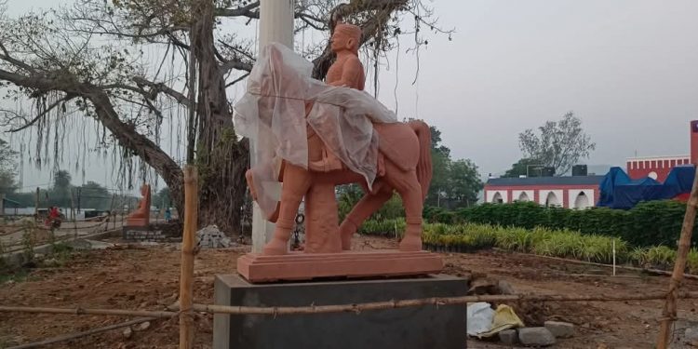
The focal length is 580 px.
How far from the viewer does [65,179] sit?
17.2 meters

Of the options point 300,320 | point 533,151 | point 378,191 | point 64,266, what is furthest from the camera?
point 533,151

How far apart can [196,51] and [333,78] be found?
34.9 ft

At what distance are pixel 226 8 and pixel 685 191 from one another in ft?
45.7

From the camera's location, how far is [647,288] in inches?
327

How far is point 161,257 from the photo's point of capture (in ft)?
34.9

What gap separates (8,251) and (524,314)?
7.98 metres

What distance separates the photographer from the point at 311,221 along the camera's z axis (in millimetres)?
3668

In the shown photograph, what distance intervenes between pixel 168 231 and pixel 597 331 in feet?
42.9

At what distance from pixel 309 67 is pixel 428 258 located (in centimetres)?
144

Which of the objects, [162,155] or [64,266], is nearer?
[64,266]

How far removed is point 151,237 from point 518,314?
1174cm

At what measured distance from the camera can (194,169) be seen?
248cm

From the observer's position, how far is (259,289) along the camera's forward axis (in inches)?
128

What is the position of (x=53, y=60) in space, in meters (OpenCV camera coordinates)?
(-7.26, -2.79, 14.27)

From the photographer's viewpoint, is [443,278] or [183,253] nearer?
[183,253]

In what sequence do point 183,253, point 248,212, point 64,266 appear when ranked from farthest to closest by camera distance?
1. point 248,212
2. point 64,266
3. point 183,253

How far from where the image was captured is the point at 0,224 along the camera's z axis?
1691 cm

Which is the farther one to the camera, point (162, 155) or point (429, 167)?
point (162, 155)

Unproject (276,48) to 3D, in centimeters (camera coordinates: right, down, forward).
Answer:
(-44, -76, 353)

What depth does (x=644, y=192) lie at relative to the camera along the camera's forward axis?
1741 cm

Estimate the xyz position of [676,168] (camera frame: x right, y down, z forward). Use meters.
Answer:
(9.53, -0.16, 16.92)

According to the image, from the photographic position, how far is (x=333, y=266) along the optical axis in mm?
3484
